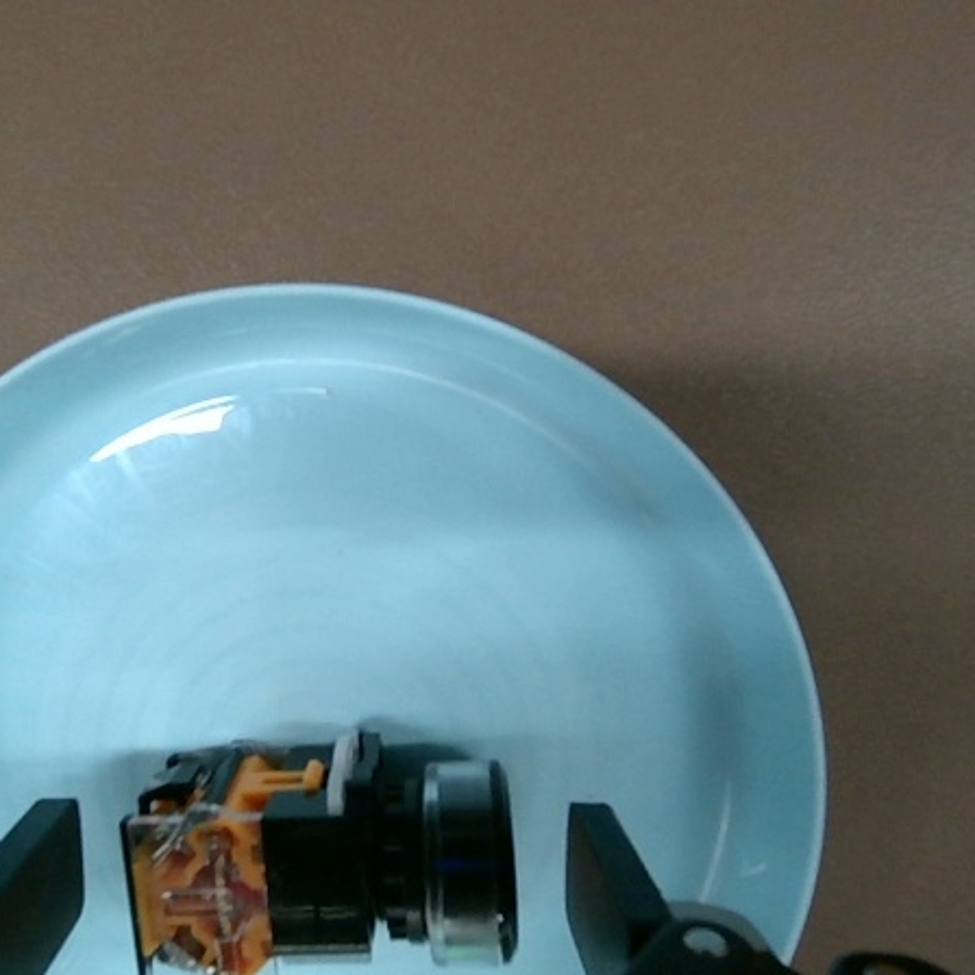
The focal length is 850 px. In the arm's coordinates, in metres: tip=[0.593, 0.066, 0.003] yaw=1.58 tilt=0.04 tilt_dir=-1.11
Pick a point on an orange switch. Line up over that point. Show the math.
Orange switch: pixel (303, 880)
Going straight down, the gripper lands at: (324, 850)
Offset right in the picture ≈ -0.001 m
Offset up in the picture ≈ 0.006 m (as if seen from straight overhead; perspective puts the point's pixel below the landing spot)
Picture right, in the arm's axes = (cos(yaw), sin(yaw)) = (cos(1.58), sin(1.58)) = (-0.009, 1.000)
Picture up, in the arm's axes = (-sin(yaw), cos(yaw)) = (-1.000, -0.009)
Move = offset right × picture right + offset up × picture up = -0.001 × (-0.009, 1.000) + 0.006 × (-1.000, -0.009) = (-0.006, -0.001) m
Goal = tip + move = (0.593, 0.066) + (-0.006, -0.001) = (0.587, 0.065) m
Distance to move = √((-0.006)² + (-0.001)²) = 0.006 m
Lined up before moving (within 0.02 m)? 0.006 < 0.02, so yes
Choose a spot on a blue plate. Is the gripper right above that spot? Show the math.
Blue plate: pixel (325, 523)
Going straight down, the gripper lands at: (324, 850)
Offset right in the picture ≈ 0.003 m
Offset up in the picture ≈ 0.064 m
Picture right, in the arm's axes = (cos(yaw), sin(yaw)) = (cos(1.58), sin(1.58)) = (-0.009, 1.000)
Picture up, in the arm's axes = (-sin(yaw), cos(yaw)) = (-1.000, -0.009)
Move = offset right × picture right + offset up × picture up = 0.003 × (-0.009, 1.000) + 0.064 × (-1.000, -0.009) = (-0.064, 0.002) m
Goal = tip + move = (0.593, 0.066) + (-0.064, 0.002) = (0.529, 0.068) m
Distance to move = √((-0.064)² + 0.002²) = 0.064 m
Lined up (within 0.02 m)? 0.064 ≥ 0.02, so no
